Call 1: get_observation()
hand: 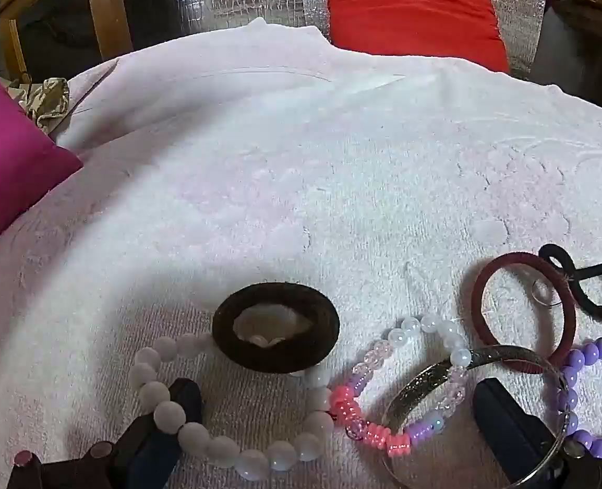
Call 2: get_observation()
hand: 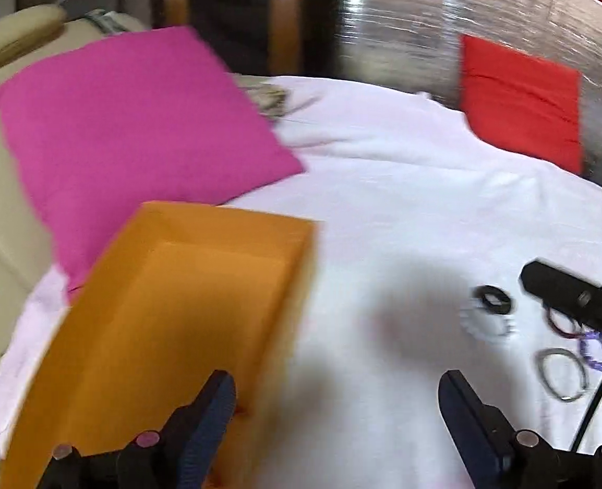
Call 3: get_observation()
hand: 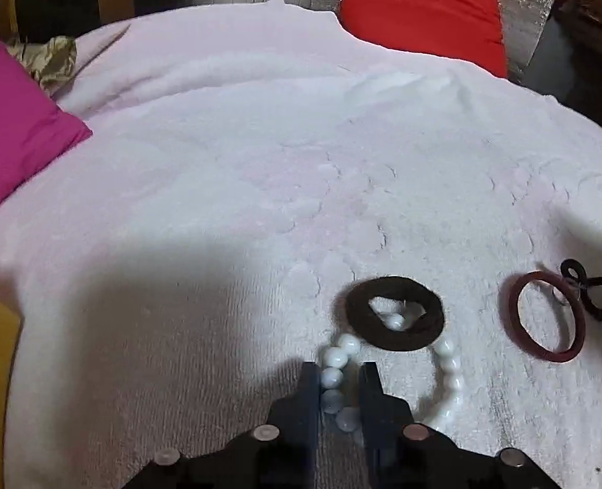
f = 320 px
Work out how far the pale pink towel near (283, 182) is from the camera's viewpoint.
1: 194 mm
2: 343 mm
1
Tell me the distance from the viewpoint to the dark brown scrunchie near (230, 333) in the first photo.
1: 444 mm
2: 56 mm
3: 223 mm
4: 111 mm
4
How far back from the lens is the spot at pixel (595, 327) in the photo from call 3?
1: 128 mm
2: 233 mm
1
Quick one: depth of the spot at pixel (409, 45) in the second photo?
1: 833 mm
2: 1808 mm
1
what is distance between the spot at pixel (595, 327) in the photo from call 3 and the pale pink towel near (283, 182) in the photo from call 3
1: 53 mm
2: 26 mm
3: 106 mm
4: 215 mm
4
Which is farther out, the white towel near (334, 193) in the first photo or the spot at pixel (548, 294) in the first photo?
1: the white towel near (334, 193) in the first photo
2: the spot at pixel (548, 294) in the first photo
1
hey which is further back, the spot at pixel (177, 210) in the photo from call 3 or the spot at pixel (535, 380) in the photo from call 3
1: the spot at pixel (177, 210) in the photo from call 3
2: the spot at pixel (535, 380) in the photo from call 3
1
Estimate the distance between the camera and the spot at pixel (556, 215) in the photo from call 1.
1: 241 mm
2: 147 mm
2
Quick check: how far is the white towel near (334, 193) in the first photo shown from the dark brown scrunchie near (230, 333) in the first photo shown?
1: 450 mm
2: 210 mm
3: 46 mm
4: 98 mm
4
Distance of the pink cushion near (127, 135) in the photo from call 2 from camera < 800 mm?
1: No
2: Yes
2
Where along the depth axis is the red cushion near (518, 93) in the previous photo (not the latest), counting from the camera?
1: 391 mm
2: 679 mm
2
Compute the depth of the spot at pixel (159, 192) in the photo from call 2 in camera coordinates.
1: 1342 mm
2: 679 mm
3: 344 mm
3
